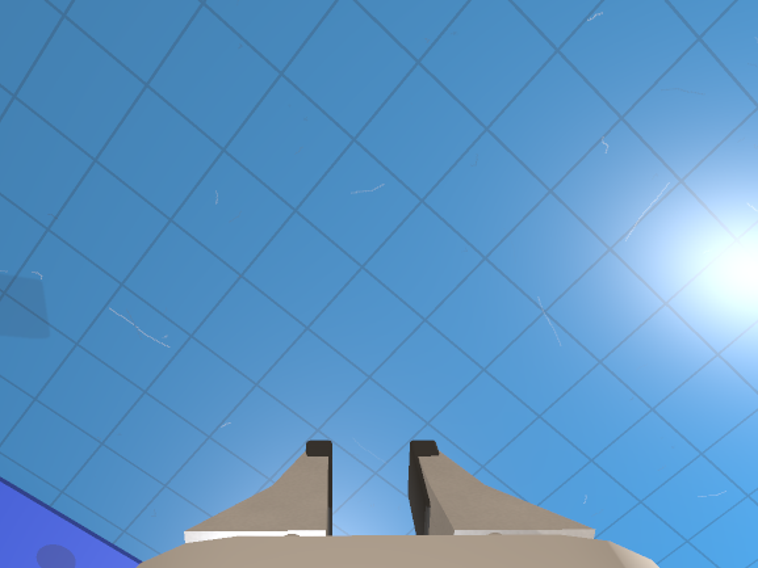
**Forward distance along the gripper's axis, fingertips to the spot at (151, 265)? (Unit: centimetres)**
Approximately 8.5 cm.

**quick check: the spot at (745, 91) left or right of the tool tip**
Right.

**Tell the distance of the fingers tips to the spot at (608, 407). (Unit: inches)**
Approximately 5.5 in.

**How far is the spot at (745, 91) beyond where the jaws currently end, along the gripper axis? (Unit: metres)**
Approximately 0.080 m.

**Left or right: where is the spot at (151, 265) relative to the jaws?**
Left.

